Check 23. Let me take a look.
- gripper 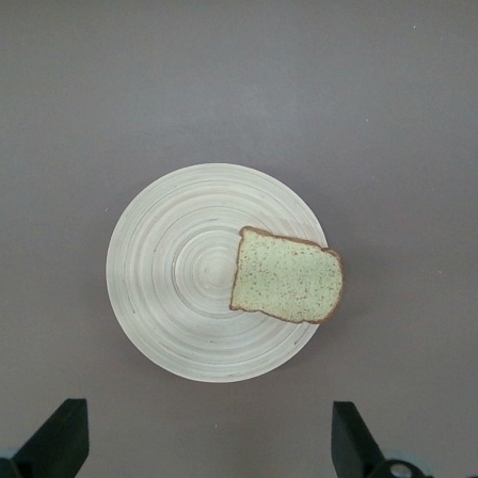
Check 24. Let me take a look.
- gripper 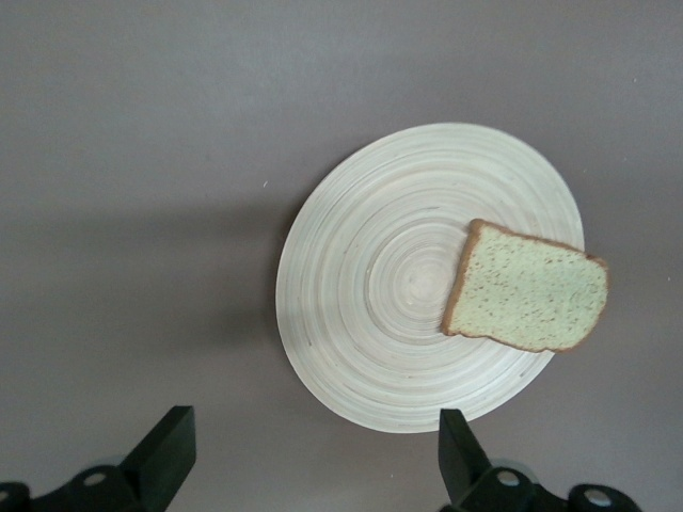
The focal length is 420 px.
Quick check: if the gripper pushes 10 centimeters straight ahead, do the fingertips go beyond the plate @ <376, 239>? No.
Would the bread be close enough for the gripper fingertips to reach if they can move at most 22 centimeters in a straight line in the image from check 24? No.
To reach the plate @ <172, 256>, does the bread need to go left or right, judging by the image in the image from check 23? Left.
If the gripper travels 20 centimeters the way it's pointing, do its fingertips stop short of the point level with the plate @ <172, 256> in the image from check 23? Yes.
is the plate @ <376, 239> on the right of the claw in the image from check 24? Yes.
